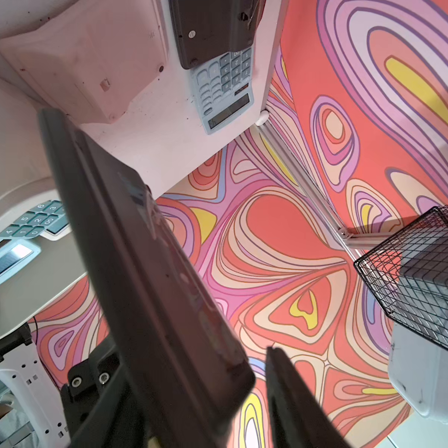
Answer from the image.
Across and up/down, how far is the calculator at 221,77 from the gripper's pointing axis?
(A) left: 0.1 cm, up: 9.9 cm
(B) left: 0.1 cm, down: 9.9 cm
A
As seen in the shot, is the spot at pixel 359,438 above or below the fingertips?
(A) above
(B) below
B
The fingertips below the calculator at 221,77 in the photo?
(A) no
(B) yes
B
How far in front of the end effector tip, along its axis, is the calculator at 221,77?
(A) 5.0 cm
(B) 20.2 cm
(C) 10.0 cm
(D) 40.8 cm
D
